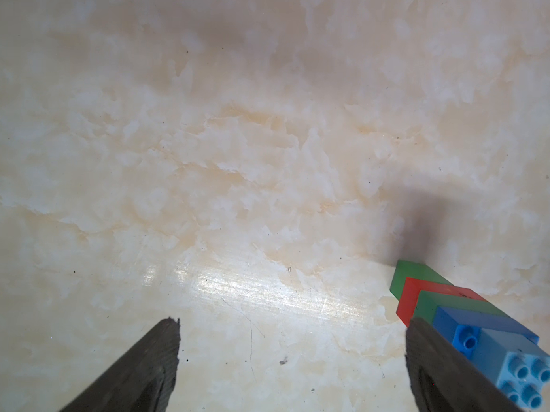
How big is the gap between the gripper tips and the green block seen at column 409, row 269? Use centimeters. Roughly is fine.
19
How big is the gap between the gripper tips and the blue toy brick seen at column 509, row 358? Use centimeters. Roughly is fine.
14
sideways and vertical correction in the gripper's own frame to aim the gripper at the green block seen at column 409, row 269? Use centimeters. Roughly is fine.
right 11, down 9
